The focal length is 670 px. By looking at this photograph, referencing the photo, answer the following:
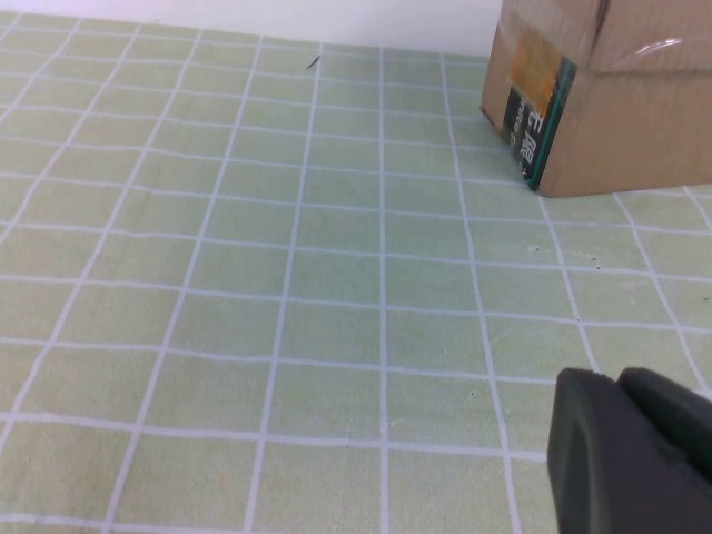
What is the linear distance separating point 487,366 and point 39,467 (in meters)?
0.180

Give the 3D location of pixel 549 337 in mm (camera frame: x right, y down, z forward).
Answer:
(89, 28, 305)

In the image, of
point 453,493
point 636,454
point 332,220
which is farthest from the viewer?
point 332,220

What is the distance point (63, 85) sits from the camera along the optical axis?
1.507 ft

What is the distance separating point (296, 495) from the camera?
0.791 ft

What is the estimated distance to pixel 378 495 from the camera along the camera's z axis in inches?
9.55

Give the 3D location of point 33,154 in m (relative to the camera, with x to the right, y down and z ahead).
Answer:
(-0.186, -0.071, 0.396)

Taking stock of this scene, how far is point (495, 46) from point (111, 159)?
0.245 meters

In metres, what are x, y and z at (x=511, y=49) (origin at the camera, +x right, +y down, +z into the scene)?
(0.095, -0.136, 0.405)

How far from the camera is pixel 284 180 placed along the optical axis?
38.9 centimetres

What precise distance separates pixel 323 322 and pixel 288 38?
31.2 cm

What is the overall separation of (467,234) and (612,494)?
0.969ft

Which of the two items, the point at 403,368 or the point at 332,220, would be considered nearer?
the point at 403,368

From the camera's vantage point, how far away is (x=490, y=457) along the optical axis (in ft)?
0.841

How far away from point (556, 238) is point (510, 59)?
0.121m

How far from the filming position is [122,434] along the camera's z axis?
256 mm

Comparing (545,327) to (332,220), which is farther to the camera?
(332,220)

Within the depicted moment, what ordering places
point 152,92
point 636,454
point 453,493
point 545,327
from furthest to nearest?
point 152,92 → point 545,327 → point 453,493 → point 636,454

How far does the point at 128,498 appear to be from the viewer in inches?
9.33

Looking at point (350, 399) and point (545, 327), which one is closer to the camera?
point (350, 399)

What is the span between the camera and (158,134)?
420 millimetres

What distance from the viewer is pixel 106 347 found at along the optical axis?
288 millimetres

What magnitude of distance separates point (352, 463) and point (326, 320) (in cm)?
7.4
